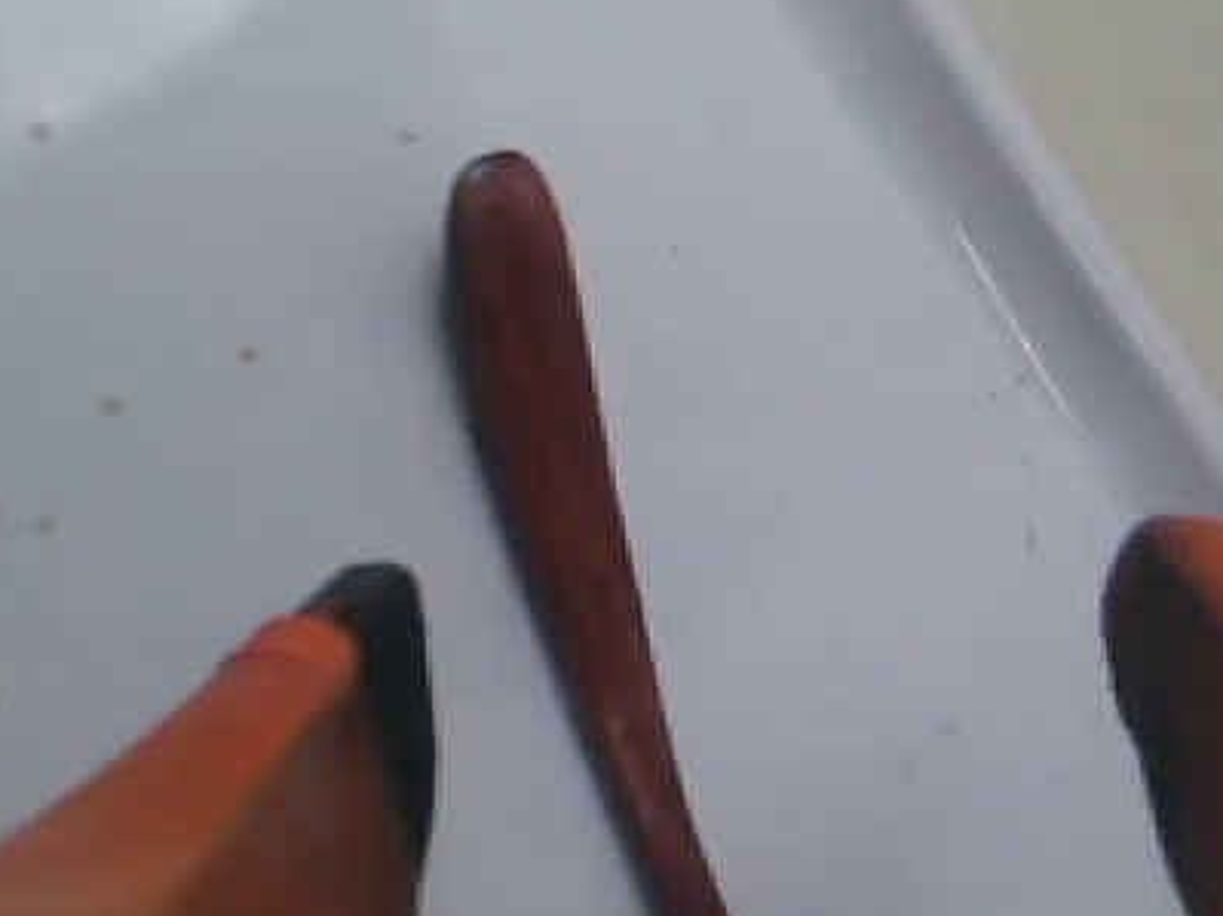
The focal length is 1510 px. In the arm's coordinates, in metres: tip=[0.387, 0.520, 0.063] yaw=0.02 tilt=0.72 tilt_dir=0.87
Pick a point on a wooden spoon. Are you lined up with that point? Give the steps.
Wooden spoon: pixel (550, 412)
Spot straight below the gripper: (471, 617)
Offset right in the picture ≈ 0.005 m
Offset up in the picture ≈ 0.025 m
Picture right, in the arm's axes = (cos(yaw), sin(yaw)) = (cos(0.02), sin(0.02)) = (1.000, 0.020)
Picture up, in the arm's axes = (-sin(yaw), cos(yaw)) = (-0.020, 1.000)
Move = offset right · picture right + offset up · picture up = 0.005 · (1.000, 0.020) + 0.025 · (-0.020, 1.000) = (0.005, 0.025) m
Goal = tip + move = (0.387, 0.520) + (0.005, 0.025) = (0.392, 0.545) m
Length of the move = √(0.005² + 0.025²) = 0.025 m
Lined up (within 0.02 m)? 0.025 ≥ 0.02, so no
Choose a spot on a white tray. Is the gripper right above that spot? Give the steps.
White tray: pixel (163, 44)
Spot straight below the gripper: (471, 617)
Offset right in the picture ≈ -0.039 m
Offset up in the picture ≈ 0.065 m
Picture right, in the arm's axes = (cos(yaw), sin(yaw)) = (cos(0.02), sin(0.02)) = (1.000, 0.020)
Picture up, in the arm's axes = (-sin(yaw), cos(yaw)) = (-0.020, 1.000)
Move = offset right · picture right + offset up · picture up = -0.039 · (1.000, 0.020) + 0.065 · (-0.020, 1.000) = (-0.040, 0.064) m
Goal = tip + move = (0.387, 0.520) + (-0.040, 0.064) = (0.347, 0.584) m
Length of the move = √((-0.040)² + 0.064²) = 0.075 m
Lined up (within 0.02 m)? 0.075 ≥ 0.02, so no
